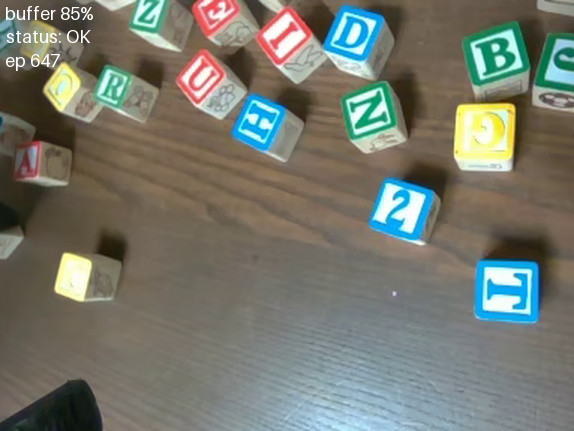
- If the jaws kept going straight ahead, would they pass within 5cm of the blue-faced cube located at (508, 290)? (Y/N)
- N
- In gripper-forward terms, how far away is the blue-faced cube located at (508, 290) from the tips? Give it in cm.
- 13.8cm
